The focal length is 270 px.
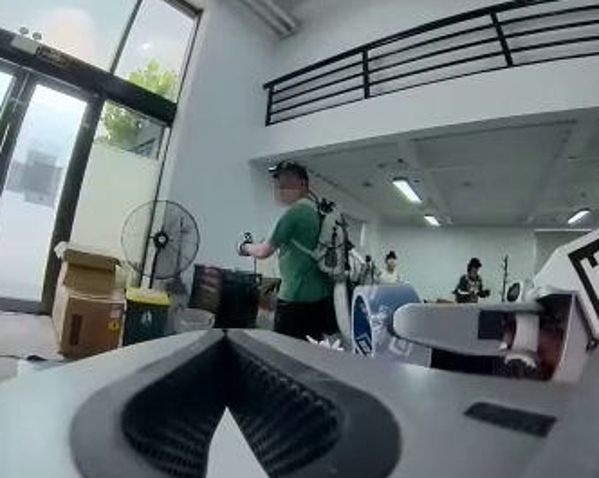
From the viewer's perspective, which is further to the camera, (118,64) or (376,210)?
(376,210)

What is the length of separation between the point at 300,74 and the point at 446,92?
79.51 inches

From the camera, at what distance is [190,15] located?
287.0 cm

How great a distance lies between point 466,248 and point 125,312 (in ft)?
23.502

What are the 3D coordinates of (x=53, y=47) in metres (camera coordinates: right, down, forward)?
(-2.330, -1.877, 1.552)

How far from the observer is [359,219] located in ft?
21.356

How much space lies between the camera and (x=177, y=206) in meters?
2.567

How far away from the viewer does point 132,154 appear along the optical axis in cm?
250.7

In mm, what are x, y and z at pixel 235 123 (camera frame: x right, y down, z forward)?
(-812, -1548, 3368)

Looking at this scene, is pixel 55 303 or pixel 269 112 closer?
pixel 55 303

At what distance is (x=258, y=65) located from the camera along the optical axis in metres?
3.664

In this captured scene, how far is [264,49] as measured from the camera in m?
3.751

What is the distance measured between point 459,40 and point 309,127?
6.386 ft

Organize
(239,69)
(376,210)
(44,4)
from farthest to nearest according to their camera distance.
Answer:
(376,210) → (239,69) → (44,4)

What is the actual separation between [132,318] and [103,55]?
2.808 metres

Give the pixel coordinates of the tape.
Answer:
(383, 321)

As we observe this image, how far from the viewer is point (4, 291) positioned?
1.581 metres

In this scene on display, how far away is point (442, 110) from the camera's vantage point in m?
2.343
